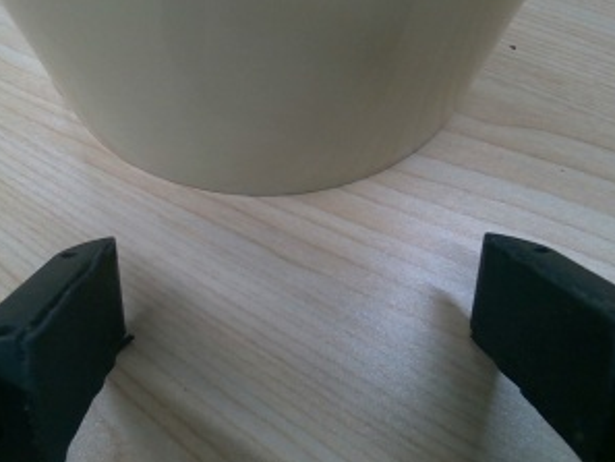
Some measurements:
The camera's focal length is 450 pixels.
Quick one: depth of the surface at column 170, row 218? Round it. 11 cm
How far is the surface at column 450, row 160 from where the picture was taken? Round it. 13 cm
Which is further off, the surface at column 456, row 77 or the surface at column 498, row 85? the surface at column 498, row 85
